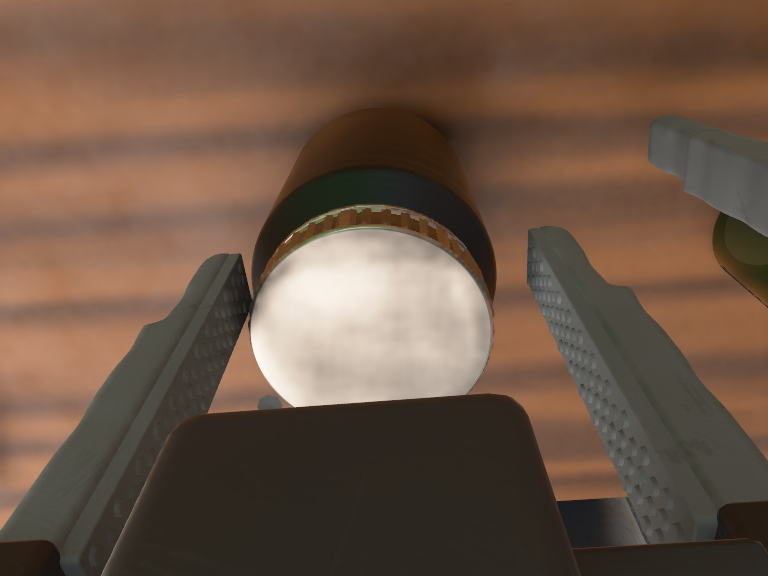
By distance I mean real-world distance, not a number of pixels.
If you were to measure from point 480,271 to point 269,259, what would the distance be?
56 mm

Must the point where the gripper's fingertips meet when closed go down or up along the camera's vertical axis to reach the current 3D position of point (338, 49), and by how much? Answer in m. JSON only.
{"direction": "up", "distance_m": 0.089}

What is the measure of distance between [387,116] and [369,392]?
112 mm

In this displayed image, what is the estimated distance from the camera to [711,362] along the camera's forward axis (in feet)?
0.987

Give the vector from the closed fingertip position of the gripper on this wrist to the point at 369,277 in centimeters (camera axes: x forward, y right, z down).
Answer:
(-2.4, -0.4, 0.4)

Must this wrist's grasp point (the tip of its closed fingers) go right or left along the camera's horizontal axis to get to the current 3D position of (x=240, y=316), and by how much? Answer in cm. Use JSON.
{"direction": "left", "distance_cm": 4.0}

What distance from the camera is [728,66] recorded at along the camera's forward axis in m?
0.234

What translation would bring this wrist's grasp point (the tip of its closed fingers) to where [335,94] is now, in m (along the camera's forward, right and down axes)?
(0.071, -0.020, -0.073)

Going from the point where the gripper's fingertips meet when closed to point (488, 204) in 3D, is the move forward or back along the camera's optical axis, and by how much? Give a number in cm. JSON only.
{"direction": "forward", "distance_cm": 9.3}

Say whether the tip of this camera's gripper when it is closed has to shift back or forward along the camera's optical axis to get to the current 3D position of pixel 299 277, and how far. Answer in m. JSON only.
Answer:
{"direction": "back", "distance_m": 0.024}

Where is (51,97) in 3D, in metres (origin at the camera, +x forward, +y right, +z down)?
(0.241, -0.137, -0.079)

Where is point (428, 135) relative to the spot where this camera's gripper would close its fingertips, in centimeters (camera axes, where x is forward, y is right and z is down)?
(4.8, 1.6, -5.0)

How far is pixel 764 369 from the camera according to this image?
30.3cm

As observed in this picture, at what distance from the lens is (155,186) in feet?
0.849

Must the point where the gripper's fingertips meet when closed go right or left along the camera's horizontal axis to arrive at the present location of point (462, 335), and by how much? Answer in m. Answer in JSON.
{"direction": "right", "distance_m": 0.020}

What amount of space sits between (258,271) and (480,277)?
2.61 inches

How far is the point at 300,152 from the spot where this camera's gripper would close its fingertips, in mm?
93

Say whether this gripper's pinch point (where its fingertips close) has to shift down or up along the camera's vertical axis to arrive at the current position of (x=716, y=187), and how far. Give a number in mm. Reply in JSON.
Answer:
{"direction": "up", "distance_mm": 23}

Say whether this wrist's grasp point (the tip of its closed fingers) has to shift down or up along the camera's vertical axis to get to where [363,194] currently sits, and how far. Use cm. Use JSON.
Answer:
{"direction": "up", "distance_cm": 1.9}

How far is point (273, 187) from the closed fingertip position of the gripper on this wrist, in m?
0.110
